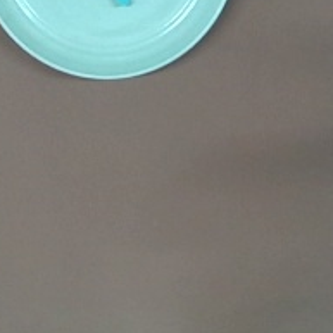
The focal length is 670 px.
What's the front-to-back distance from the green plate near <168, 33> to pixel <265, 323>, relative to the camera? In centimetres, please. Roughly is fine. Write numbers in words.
thirteen centimetres
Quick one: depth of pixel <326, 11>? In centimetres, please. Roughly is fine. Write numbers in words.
fifty-four centimetres
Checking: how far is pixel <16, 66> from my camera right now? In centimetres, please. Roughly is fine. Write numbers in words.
fifty-five centimetres
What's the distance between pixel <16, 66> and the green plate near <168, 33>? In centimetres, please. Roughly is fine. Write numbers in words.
thirteen centimetres
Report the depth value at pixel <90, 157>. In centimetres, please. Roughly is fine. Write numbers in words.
fifty-eight centimetres
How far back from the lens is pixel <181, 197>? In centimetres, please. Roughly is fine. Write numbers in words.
sixty centimetres
